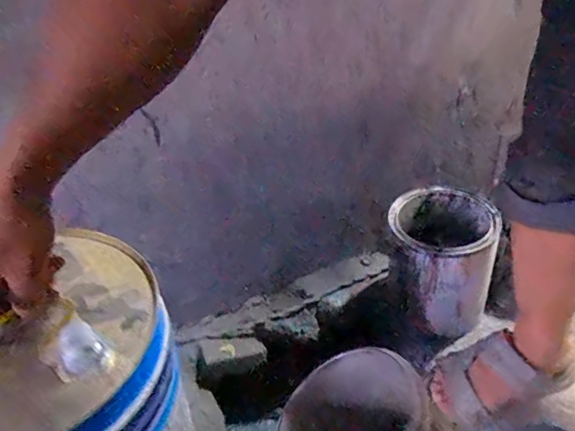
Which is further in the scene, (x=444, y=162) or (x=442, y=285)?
(x=444, y=162)

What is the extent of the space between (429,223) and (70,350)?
0.602m

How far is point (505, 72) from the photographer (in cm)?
74.8

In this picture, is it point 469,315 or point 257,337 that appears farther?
point 257,337

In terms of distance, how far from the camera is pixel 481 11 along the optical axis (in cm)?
70.4

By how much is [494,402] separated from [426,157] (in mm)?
407

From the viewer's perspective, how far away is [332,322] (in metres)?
0.881

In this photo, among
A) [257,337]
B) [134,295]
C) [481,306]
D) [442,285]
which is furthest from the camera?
[257,337]

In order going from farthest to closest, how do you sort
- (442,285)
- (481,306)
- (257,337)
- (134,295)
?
1. (257,337)
2. (481,306)
3. (442,285)
4. (134,295)

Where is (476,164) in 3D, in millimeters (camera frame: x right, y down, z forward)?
(327, -88, 788)

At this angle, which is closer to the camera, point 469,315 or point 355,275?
point 469,315

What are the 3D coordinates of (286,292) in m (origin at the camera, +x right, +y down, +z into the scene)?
(-0.001, 0.148, 0.879)

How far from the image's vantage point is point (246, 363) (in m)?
0.850

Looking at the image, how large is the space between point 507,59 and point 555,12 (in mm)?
90

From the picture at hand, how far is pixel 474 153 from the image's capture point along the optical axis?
2.577 feet

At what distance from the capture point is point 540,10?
0.711m

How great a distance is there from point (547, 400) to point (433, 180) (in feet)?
1.251

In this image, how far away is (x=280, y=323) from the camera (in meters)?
0.875

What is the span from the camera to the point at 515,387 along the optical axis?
24.31 inches

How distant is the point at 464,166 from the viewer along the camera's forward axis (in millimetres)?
793

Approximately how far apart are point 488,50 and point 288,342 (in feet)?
2.013

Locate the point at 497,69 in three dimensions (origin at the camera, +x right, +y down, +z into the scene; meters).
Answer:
(0.343, -0.239, 0.745)

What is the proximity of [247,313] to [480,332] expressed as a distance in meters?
0.416
